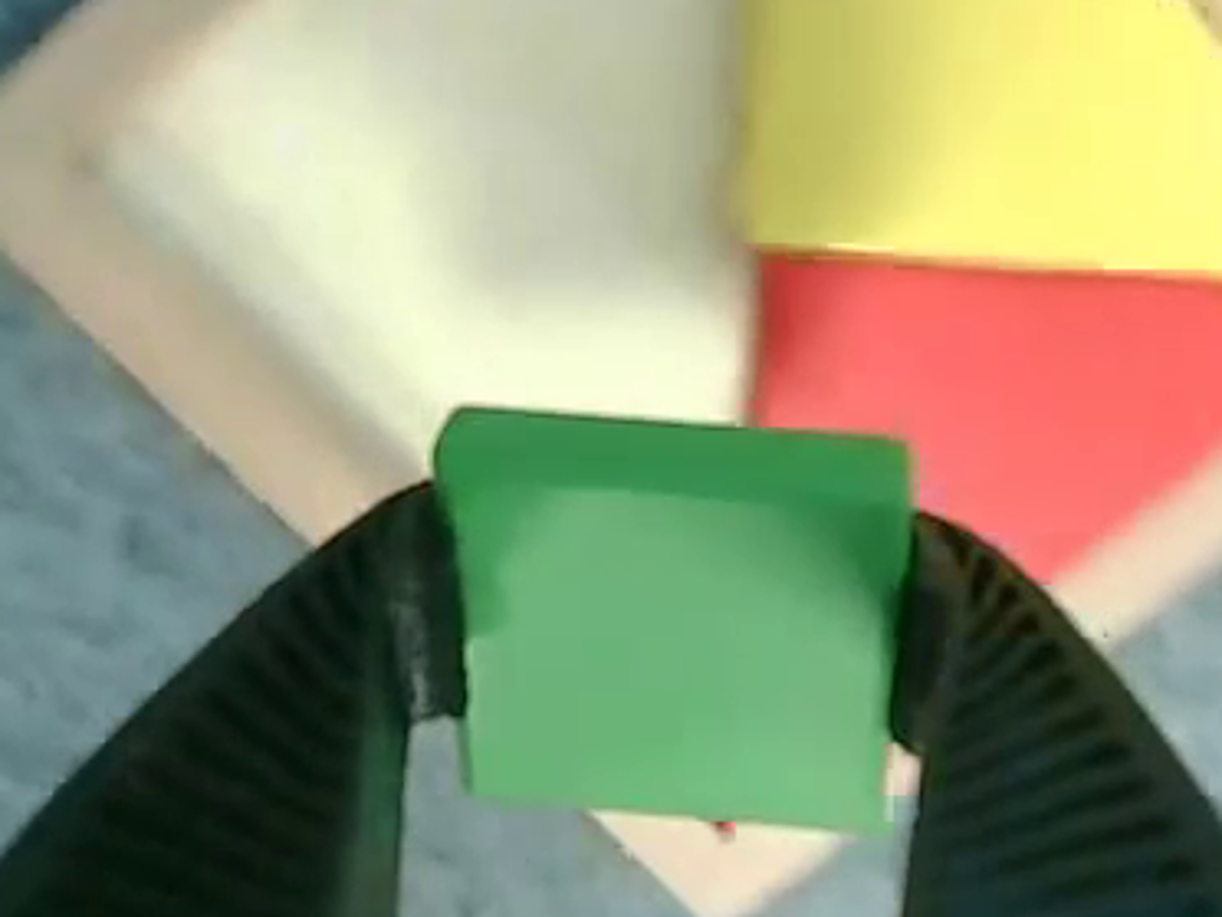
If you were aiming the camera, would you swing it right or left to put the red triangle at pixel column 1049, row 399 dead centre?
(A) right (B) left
(A)
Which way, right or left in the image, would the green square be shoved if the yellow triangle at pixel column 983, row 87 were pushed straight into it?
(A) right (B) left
(B)
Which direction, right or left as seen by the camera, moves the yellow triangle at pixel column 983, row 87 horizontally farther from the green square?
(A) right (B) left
(A)
